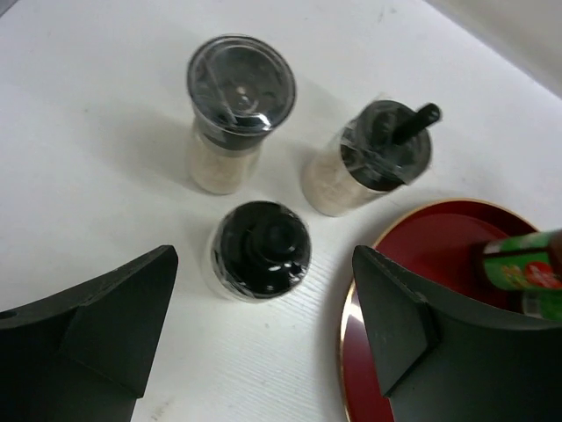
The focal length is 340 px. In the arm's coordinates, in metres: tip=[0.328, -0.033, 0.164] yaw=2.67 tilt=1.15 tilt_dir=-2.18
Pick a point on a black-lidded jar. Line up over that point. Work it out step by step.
Black-lidded jar: pixel (261, 249)
Spot straight below the gripper: (248, 262)
Error right in the picture ≈ 0.004 m
Error up in the picture ≈ 0.005 m
Picture right, in the arm's axes = (cos(yaw), sin(yaw)) = (cos(2.67), sin(2.67)) = (-0.891, 0.454)
Picture up, in the arm's axes = (-sin(yaw), cos(yaw)) = (-0.454, -0.891)
Move = error right · picture right + error up · picture up = 0.004 · (-0.891, 0.454) + 0.005 · (-0.454, -0.891) = (-0.006, -0.003) m
New position = tip + move = (0.328, -0.033) + (-0.006, -0.003) = (0.322, -0.036) m
Distance to move = √((-0.006)² + (-0.003)²) = 0.007 m
Lined up to begin with (within 0.02 m)? 0.007 < 0.02, so yes
